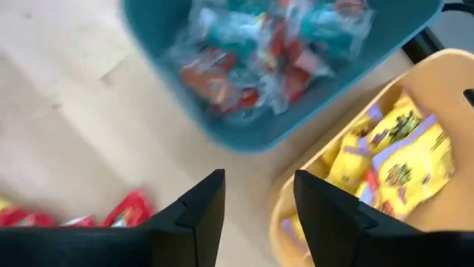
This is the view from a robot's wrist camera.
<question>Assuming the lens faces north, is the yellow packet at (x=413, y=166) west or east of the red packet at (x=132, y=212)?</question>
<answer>East</answer>
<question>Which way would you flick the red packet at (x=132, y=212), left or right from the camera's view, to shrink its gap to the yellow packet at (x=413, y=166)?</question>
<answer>Right</answer>
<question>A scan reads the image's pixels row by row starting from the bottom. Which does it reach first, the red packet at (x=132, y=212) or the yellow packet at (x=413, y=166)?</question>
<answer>The red packet</answer>
